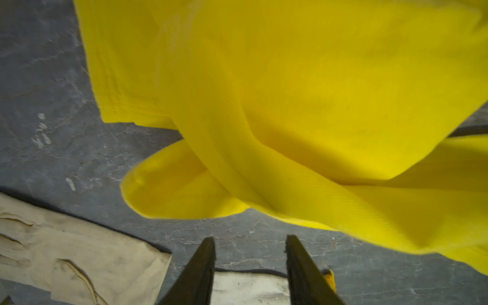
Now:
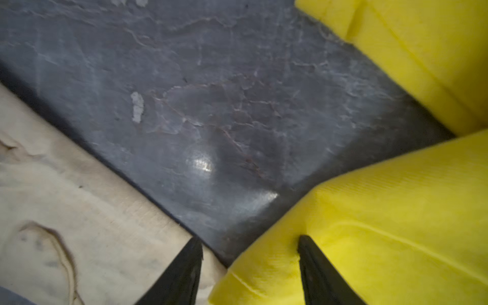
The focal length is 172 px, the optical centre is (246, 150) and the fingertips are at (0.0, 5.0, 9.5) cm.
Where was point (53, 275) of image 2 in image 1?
[78, 285]
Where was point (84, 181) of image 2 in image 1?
[63, 227]
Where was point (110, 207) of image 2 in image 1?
[82, 236]
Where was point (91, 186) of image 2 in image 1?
[68, 228]
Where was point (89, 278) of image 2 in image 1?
[97, 281]
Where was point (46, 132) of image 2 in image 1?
[40, 212]
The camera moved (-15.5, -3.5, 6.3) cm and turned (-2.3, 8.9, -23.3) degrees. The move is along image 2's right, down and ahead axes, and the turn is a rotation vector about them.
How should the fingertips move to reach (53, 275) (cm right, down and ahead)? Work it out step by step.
Same point in image 1: (78, 285)
Lens distortion: small
With the camera's turn undone = (78, 285) rotated by (2.3, -8.9, 23.3) degrees = (-29, 205)
Disparity in x = -29 - 53 = -82 px
Pixels from centre = -29 - 246 = -275 px
Depth = (focal length · move right - pixels from centre · move ahead) / disparity = (172 · (-15.5) - (-275) · 6.3) / (-82) = (-2666 - (-1732.5)) / (-82) = -933.5 / (-82) = 11.4 cm
Right of the camera ≈ -12.8 cm
Down from the camera ≈ 7.8 cm
Offset = (right, down, depth) - fingertips = (-12.8, 7.8, 11.4) - (0.0, 5.0, 9.5) = (-12.8, 2.8, 1.9) cm
Is that point where the fingertips would close? no
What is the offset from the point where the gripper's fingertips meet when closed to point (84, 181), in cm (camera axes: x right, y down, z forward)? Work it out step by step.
Same point in image 1: (63, 227)
Lens distortion: small
With the camera's turn undone = (63, 227) rotated by (2.3, -8.9, 23.3) degrees = (-23, 134)
Disparity in x = -23 - 84 = -107 px
Pixels from centre = -23 - 246 = -269 px
Depth = (focal length · move right - pixels from centre · move ahead) / disparity = (172 · (-15.5) - (-269) · 6.3) / (-107) = (-2666 - (-1694.7)) / (-107) = -971.3 / (-107) = 9.1 cm
Right of the camera = (x - centre x) · depth / focal length = (84 - 246) · 9.1 / 172 = -8.6 cm
Down from the camera = (y - centre y) · depth / focal length = (181 - 150) · 9.1 / 172 = 1.6 cm
Offset = (right, down, depth) - fingertips = (-8.6, 1.6, 9.1) - (0.0, 5.0, 9.5) = (-8.6, -3.4, -0.4) cm
Is that point where the fingertips would close? no
